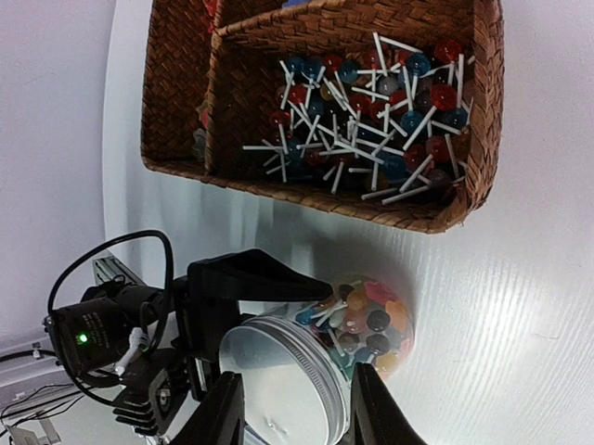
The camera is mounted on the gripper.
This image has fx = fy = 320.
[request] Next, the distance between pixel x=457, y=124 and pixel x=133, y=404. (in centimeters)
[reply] About 21.3 centimeters.
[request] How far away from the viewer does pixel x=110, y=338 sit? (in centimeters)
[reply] About 20.5 centimeters.
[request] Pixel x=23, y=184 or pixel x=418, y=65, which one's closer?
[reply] Pixel x=418, y=65.
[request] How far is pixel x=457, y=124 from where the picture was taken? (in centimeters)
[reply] About 14.1 centimeters.
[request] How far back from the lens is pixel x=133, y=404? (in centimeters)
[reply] About 12.5 centimeters.
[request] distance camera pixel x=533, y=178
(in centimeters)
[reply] About 13.8 centimeters.
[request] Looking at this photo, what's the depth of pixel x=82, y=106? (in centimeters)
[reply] About 52.5 centimeters.
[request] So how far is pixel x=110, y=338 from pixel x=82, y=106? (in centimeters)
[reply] About 54.0 centimeters.
